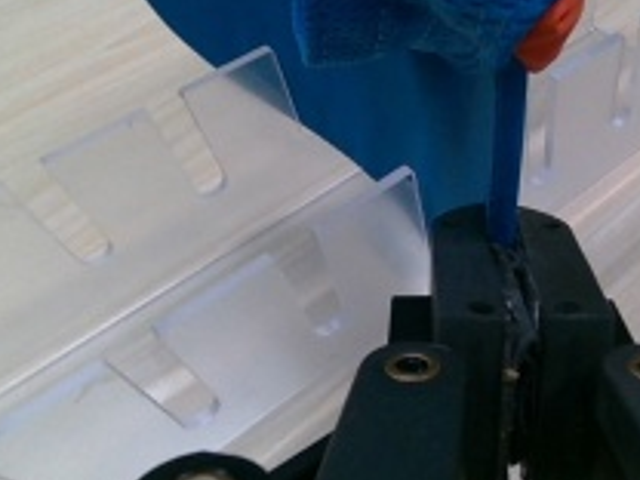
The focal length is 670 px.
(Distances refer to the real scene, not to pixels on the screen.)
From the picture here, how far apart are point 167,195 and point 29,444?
86 millimetres

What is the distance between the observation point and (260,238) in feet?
0.784

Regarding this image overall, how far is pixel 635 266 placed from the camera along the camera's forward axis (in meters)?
0.207

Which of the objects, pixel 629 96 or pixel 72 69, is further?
pixel 72 69

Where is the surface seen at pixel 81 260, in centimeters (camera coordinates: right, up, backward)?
(-6.7, -0.6, -20.7)

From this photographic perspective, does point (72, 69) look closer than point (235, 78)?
No

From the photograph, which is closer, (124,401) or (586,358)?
(586,358)

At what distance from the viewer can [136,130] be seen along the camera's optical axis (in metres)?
0.189

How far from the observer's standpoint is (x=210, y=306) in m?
0.146

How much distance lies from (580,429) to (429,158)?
89 millimetres

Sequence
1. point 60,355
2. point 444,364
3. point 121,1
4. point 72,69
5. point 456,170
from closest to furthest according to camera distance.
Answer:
1. point 444,364
2. point 456,170
3. point 60,355
4. point 72,69
5. point 121,1

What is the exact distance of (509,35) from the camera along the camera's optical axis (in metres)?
0.075

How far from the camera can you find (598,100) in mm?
192

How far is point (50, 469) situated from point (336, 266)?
2.90 inches

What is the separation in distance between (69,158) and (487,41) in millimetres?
134

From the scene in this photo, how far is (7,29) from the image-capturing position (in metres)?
0.352

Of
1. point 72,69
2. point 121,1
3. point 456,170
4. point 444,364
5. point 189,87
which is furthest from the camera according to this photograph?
point 121,1

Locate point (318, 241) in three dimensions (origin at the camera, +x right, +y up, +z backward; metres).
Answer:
(0.000, 0.000, -0.154)

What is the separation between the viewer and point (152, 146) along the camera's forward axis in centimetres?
19.5

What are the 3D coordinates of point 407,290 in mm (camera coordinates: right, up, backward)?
(26, -15, -192)

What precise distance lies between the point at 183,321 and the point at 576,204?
147mm

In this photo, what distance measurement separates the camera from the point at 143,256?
0.217 meters
